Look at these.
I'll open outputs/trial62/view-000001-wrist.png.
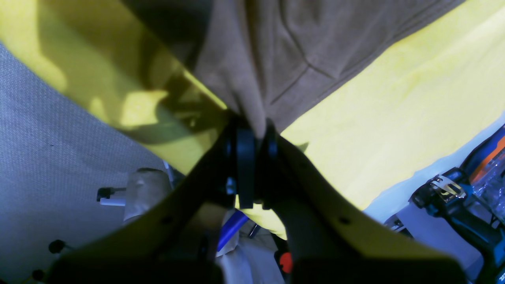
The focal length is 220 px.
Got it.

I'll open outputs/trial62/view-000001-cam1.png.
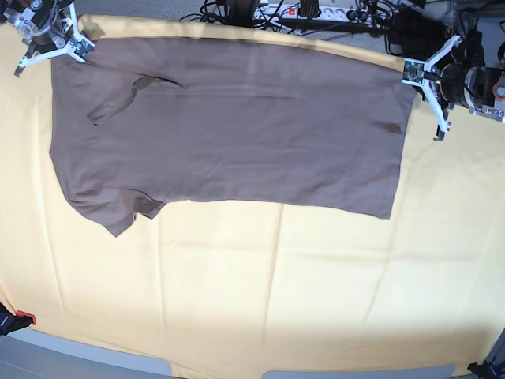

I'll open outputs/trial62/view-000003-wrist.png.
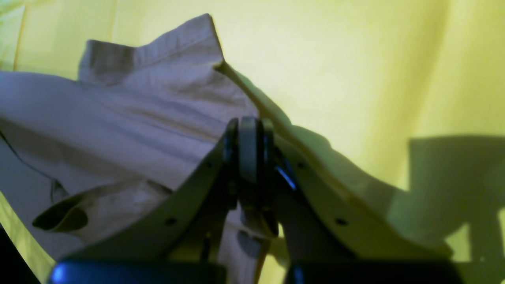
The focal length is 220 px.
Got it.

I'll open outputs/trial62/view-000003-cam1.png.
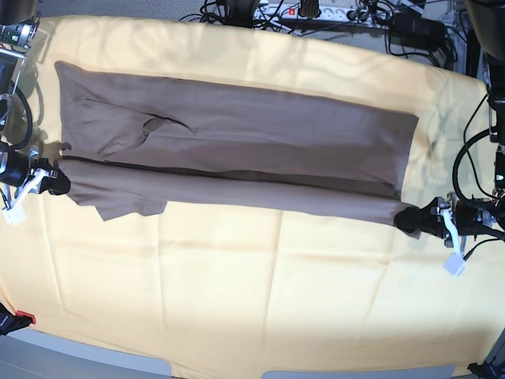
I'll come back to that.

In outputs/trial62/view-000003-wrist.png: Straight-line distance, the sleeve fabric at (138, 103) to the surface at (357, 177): 17.4 centimeters.
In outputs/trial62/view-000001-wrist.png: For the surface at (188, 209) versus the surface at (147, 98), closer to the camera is the surface at (188, 209).
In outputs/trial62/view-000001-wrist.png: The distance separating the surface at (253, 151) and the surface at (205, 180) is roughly 2.6 centimeters.
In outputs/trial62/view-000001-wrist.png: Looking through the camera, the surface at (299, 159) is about 8.8 centimeters away.
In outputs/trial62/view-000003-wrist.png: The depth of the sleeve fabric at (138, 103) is 18.0 centimeters.
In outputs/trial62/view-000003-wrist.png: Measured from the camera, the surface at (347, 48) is 11.8 centimeters away.
